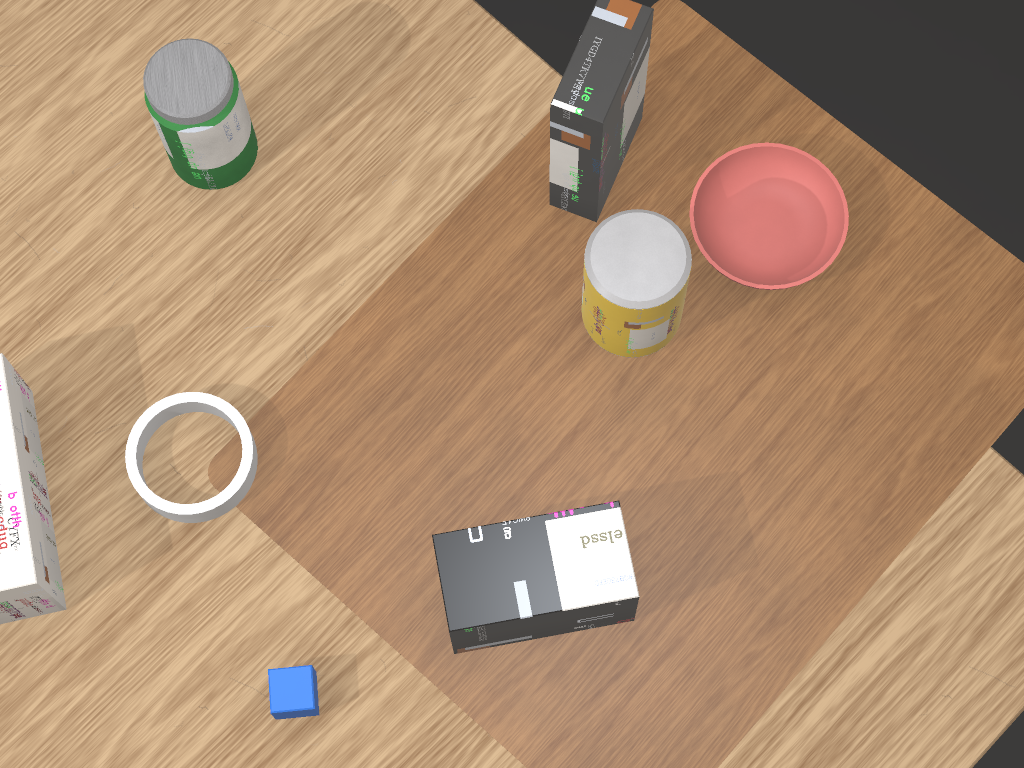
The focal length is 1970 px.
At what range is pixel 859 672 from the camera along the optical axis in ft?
4.514

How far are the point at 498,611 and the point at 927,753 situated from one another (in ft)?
1.036

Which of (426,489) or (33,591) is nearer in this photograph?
(33,591)

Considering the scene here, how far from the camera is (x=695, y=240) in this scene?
1.446 metres

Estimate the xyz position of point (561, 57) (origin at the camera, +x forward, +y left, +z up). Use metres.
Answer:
(2.263, -0.057, 0.374)

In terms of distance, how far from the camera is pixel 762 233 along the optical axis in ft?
4.842

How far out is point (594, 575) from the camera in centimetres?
131.7

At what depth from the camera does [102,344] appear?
1.460 metres

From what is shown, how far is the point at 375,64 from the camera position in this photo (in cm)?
152.9

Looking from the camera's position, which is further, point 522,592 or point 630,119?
point 630,119

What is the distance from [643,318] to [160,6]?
47.9cm

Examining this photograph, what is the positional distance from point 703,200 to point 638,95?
0.094m

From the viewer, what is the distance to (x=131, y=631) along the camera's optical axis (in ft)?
4.569

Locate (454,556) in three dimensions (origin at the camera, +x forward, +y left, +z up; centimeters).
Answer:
(132.3, 3.9, -11.6)

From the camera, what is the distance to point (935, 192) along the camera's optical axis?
86.74 inches

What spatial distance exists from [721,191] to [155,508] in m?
0.478
